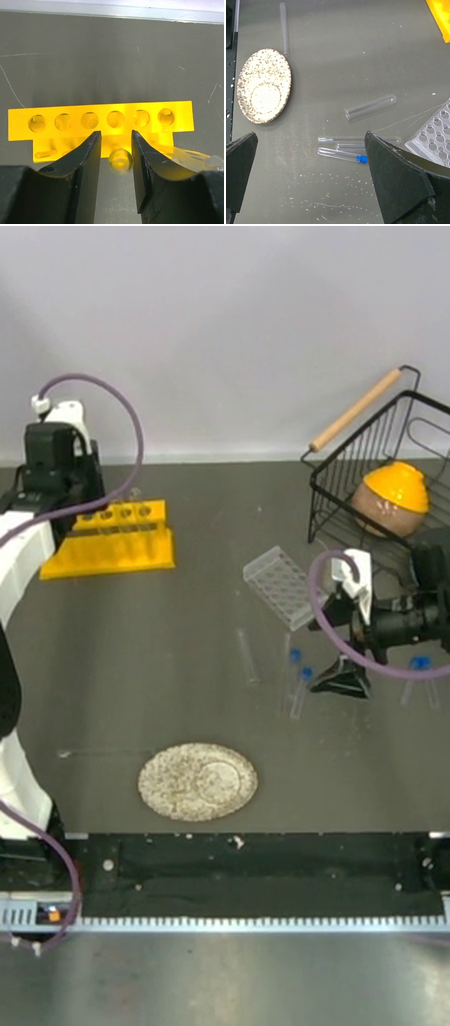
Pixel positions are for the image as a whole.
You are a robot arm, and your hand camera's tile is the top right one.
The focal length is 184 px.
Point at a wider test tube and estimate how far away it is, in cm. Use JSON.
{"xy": [370, 107], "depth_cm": 35.2}
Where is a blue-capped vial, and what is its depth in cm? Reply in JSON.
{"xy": [342, 155], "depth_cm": 33.0}
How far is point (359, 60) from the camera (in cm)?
38.5
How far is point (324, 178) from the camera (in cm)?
32.1
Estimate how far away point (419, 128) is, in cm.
33.2
